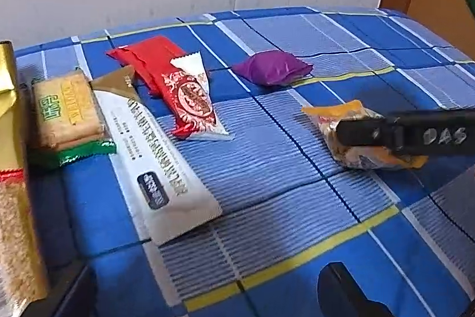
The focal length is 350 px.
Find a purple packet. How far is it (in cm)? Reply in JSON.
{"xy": [270, 67], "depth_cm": 29.6}
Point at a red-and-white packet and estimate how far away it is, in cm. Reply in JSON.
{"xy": [189, 102], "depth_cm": 26.3}
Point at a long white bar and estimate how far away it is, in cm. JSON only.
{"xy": [161, 171], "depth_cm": 22.5}
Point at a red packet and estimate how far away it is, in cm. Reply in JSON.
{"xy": [152, 54], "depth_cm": 32.4}
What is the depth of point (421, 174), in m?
0.256
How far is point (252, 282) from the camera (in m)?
0.188
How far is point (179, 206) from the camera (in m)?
0.212
